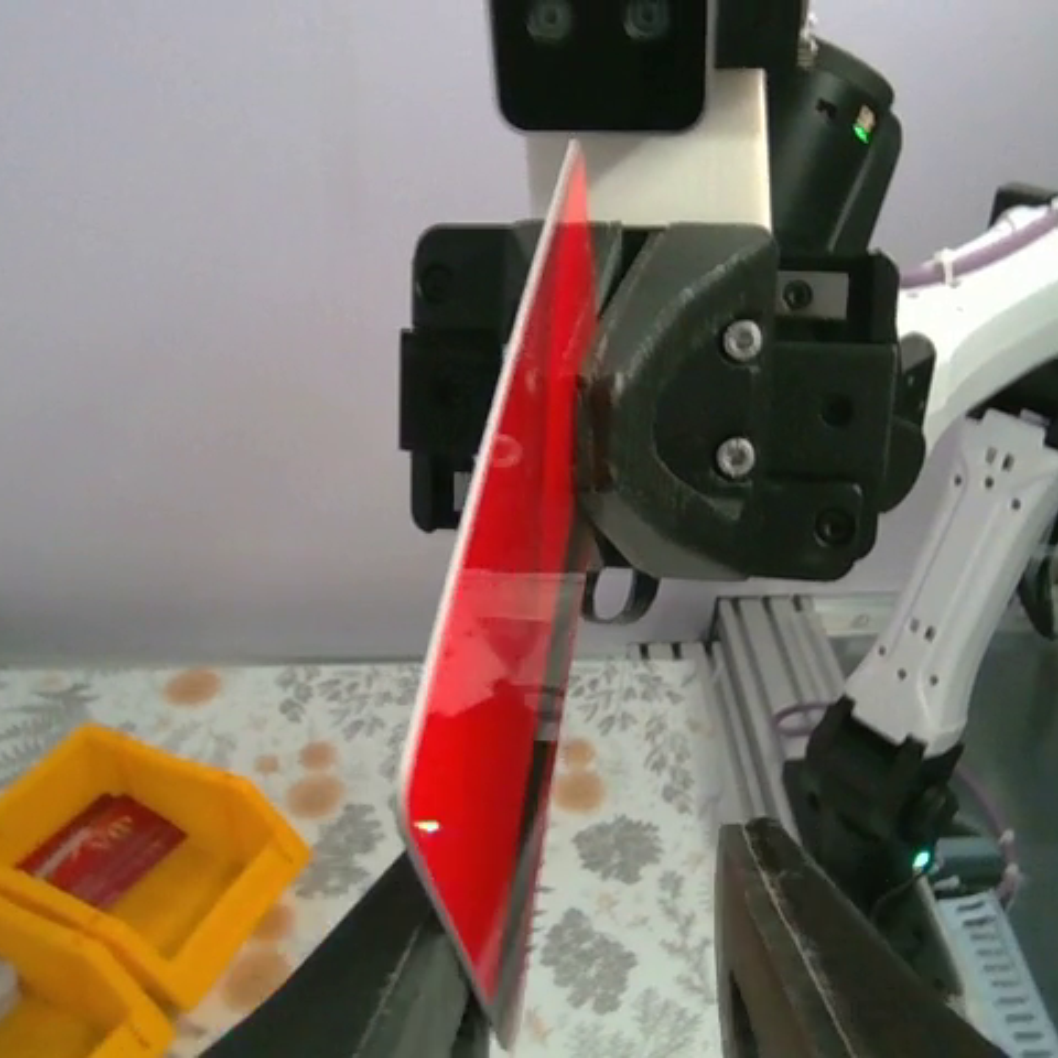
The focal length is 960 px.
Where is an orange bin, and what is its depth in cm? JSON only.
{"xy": [179, 920], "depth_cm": 61.0}
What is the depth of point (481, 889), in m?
0.076
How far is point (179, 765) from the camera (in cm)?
62.4
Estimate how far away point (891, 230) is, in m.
0.728
